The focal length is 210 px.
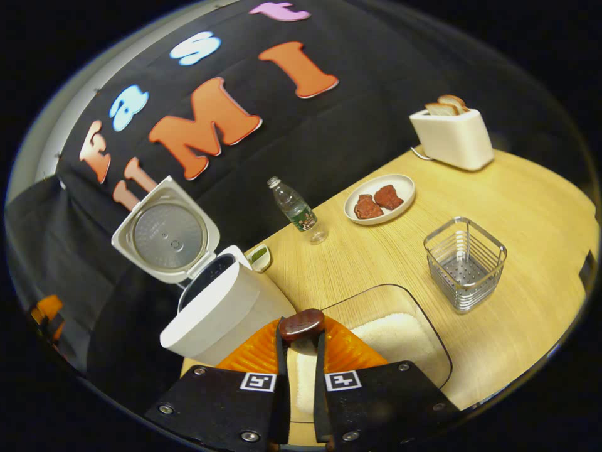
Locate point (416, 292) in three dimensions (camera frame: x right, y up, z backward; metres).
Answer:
(0.181, -0.116, -0.260)

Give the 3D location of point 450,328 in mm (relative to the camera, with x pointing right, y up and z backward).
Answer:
(199, -150, -176)

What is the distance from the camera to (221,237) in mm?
808

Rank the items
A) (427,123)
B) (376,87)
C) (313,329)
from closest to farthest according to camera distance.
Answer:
(313,329) < (427,123) < (376,87)

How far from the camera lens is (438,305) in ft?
0.716

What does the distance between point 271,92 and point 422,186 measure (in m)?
0.568

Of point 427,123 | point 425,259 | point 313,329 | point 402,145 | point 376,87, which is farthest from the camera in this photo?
point 402,145

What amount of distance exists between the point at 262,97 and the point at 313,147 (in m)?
0.269

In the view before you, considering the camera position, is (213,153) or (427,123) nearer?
(427,123)

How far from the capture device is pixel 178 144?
0.575 m

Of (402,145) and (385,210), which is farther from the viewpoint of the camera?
(402,145)

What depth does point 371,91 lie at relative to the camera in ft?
1.704

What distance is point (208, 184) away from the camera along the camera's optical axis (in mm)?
676

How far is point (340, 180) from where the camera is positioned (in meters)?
0.711

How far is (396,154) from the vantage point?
65.7cm

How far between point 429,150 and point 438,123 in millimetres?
139

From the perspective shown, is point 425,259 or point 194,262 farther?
point 194,262

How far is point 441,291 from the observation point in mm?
232

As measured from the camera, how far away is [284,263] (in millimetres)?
569

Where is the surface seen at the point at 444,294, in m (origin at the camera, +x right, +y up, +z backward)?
(0.209, -0.110, -0.220)

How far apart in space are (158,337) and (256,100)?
1.188m

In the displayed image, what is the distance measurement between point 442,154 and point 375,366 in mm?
564

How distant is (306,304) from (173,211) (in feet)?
1.275
